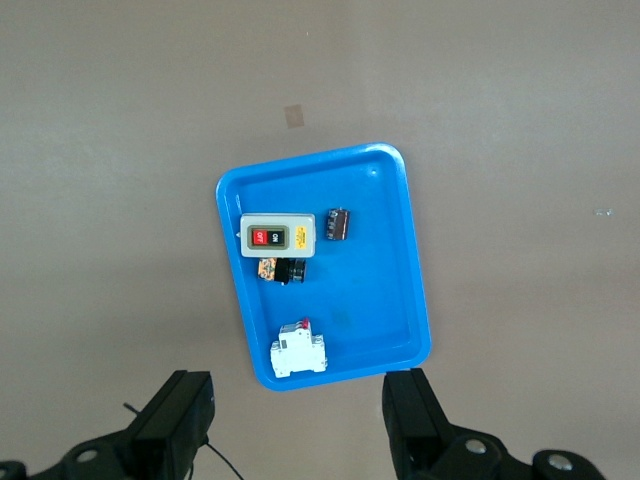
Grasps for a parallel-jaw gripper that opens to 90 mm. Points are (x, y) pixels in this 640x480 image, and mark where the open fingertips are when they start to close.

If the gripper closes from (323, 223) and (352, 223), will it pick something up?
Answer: Yes

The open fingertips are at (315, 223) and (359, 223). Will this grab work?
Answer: No

